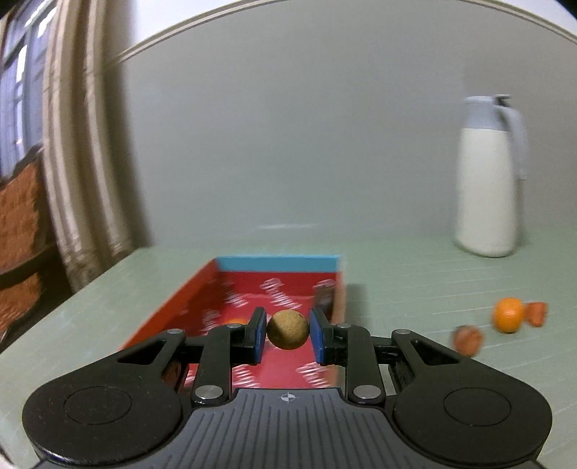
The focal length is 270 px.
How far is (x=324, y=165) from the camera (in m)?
0.50

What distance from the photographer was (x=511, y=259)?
1.126 ft

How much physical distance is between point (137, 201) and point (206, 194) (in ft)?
0.73

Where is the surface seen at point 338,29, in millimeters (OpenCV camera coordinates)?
(97, -431, 390)

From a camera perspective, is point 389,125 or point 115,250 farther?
point 115,250

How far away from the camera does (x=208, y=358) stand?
76mm

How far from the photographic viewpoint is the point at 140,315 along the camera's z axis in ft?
1.08

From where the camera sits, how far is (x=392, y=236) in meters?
0.52

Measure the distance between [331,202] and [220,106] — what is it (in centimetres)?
31.1

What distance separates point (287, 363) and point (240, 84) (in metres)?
0.52

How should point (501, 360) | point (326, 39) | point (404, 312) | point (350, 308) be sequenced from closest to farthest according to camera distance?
1. point (501, 360)
2. point (404, 312)
3. point (350, 308)
4. point (326, 39)

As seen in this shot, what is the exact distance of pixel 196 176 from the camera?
1.876 ft

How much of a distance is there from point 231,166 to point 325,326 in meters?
0.50

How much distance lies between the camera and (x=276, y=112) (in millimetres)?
485

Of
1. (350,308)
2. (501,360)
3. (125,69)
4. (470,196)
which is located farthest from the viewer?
(125,69)

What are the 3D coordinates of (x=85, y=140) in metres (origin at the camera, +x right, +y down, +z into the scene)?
(-0.523, -0.279, 0.505)

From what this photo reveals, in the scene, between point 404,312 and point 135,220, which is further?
point 135,220

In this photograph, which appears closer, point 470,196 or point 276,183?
point 470,196

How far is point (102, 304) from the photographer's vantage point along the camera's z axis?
0.36 m

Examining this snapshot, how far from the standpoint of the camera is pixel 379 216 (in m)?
0.51

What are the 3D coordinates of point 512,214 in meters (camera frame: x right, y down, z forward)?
(0.364, -0.057, 0.321)

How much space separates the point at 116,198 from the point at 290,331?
2.158 feet

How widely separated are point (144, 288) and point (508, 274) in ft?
1.92
